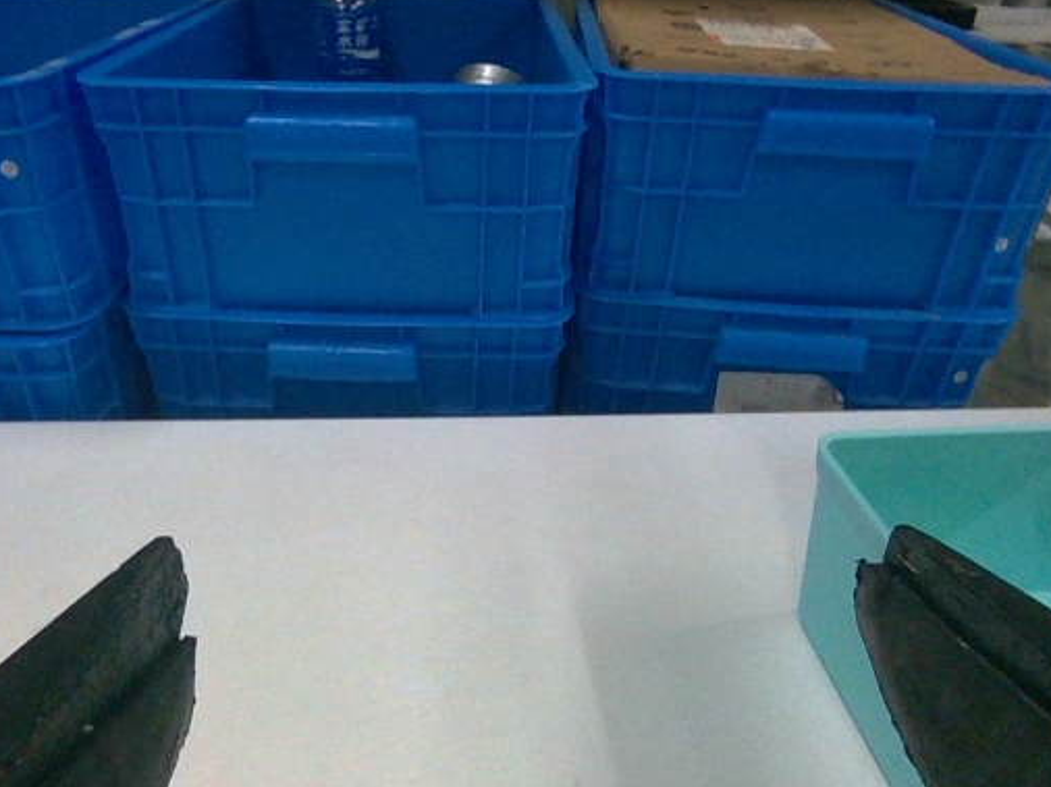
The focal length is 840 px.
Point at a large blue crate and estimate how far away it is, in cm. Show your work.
Location: (412, 192)
Edge pixels: (108, 148), (575, 152)
Size in pixels = √((575 - 108)² + (152 - 148)²) = 467 px
Physical size ≈ 29.0 cm
Distance = focal length × physical size / size in pixels = 840 × 29.0 / 467 = 52.2 cm
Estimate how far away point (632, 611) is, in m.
0.423
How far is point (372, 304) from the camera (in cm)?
57.8
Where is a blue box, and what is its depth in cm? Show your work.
Location: (237, 364)
Edge pixels: (147, 363), (555, 367)
Size in pixels = √((555 - 147)² + (367 - 363)²) = 408 px
Physical size ≈ 29.2 cm
Distance = focal length × physical size / size in pixels = 840 × 29.2 / 408 = 60.1 cm
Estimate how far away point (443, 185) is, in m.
0.530
